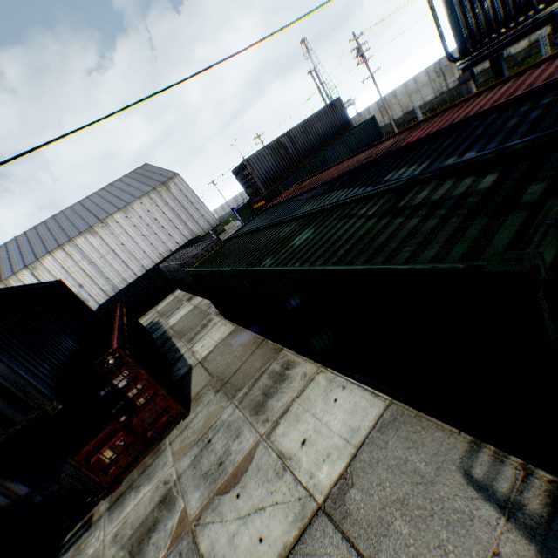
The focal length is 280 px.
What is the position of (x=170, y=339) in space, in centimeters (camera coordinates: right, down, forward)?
(-620, 346, 1595)

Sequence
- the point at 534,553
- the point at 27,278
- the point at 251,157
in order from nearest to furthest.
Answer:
the point at 534,553 → the point at 251,157 → the point at 27,278

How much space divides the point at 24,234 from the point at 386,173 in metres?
54.7

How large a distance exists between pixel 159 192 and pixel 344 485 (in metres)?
44.6

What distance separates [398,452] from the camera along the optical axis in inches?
171

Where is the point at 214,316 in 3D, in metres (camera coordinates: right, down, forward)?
(-3.44, 2.01, 14.77)

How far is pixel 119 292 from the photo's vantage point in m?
28.4

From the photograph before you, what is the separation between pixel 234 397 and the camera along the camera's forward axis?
7.95m

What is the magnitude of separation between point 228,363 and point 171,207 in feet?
123

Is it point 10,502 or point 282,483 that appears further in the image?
point 10,502

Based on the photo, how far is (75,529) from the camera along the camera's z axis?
7266 millimetres

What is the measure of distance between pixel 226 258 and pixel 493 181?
7.63 metres

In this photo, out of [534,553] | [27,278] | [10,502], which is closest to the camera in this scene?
[534,553]

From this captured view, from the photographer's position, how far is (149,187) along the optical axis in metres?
41.8

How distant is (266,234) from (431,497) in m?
7.16

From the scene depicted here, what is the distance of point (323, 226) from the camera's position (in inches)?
237

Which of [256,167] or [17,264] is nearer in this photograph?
[256,167]

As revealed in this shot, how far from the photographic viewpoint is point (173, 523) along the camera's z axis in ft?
18.6

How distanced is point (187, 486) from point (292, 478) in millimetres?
2816

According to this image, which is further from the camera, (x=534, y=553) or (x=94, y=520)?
(x=94, y=520)

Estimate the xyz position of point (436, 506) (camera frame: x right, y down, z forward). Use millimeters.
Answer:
(2015, 2919, 3572)

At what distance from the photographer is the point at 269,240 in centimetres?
796

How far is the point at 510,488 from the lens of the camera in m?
3.32
